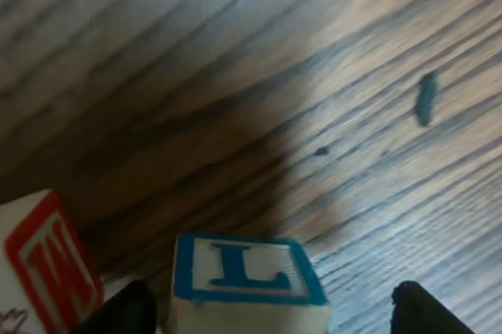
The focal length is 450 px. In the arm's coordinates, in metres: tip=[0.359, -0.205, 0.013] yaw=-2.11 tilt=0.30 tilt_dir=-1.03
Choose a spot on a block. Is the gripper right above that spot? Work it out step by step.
Block: at (248, 318)
Going straight down, the gripper lands at: (262, 306)
Error right in the picture ≈ -0.004 m
Error up in the picture ≈ 0.005 m (as if seen from straight overhead; perspective puts the point's pixel below the landing spot)
Picture right, in the arm's axes = (cos(yaw), sin(yaw)) = (cos(-2.11), sin(-2.11)) = (-0.513, -0.858)
Picture up, in the arm's axes = (-sin(yaw), cos(yaw)) = (0.858, -0.513)
Move = error right × picture right + error up × picture up = -0.004 × (-0.513, -0.858) + 0.005 × (0.858, -0.513) = (0.006, 0.001) m
New position = tip + move = (0.359, -0.205) + (0.006, 0.001) = (0.365, -0.204) m
Distance to move = √(0.006² + 0.001²) = 0.006 m
Lined up (within 0.02 m)? 0.006 < 0.02, so yes
